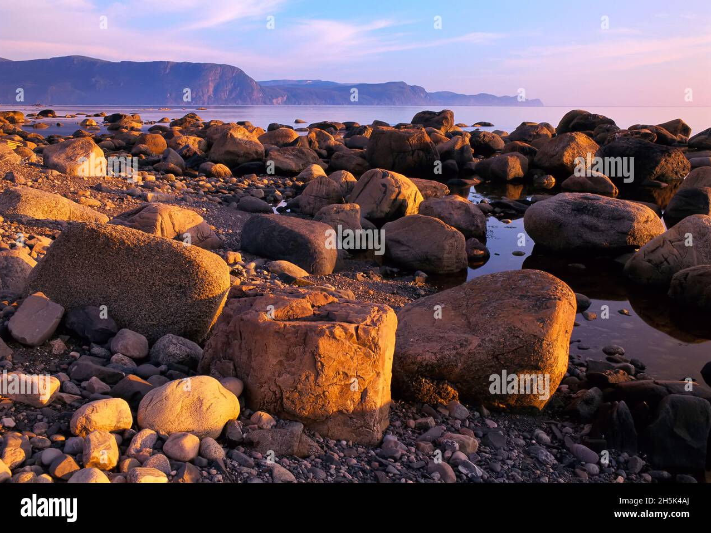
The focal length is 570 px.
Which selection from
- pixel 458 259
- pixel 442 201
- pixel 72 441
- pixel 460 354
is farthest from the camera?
pixel 442 201

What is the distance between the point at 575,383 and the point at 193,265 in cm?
444

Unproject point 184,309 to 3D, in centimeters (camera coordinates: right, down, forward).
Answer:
(-168, 43, 556)

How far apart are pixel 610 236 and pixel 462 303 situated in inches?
286

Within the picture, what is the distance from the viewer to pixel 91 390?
14.2 feet

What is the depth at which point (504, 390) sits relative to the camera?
5505 millimetres

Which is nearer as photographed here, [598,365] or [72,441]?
[72,441]

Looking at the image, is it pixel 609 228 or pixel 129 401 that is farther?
pixel 609 228

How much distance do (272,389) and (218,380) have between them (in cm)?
47

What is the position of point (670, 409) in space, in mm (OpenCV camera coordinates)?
(2891, 1311, 5206)

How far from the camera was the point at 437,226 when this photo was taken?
10931 millimetres

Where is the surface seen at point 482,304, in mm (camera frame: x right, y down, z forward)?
(1327, 397, 5927)

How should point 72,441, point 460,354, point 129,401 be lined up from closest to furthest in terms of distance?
point 72,441 → point 129,401 → point 460,354

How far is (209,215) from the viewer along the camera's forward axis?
1241cm

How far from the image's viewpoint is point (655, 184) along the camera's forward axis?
21.9 m

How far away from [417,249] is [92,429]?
7.70 metres

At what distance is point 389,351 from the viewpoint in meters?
4.61

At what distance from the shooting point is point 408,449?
175 inches

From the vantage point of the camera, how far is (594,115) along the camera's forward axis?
36640 mm

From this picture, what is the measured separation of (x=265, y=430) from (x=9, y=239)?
19.5 feet

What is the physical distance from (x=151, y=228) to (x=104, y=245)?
11.1 ft

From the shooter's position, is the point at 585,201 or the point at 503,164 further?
the point at 503,164

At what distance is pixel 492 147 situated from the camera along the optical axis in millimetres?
31695
